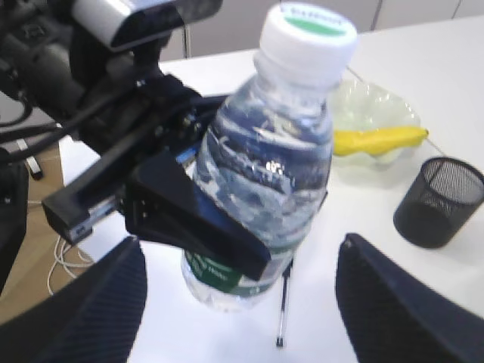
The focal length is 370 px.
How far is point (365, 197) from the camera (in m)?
0.574
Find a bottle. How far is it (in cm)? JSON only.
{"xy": [265, 159], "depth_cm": 18.7}
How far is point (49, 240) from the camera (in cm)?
137.2
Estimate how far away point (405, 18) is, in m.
1.627
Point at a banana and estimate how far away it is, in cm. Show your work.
Location: (378, 140)
Edge pixels: (380, 128), (381, 154)
Apparent size = sqrt((381 - 380)^2 + (154 - 128)^2) = 26 px
True size ≈ 4.3 cm
Distance from the camera = focal length * true size / apparent size = 370 * 4.3 / 26 = 61.2 cm
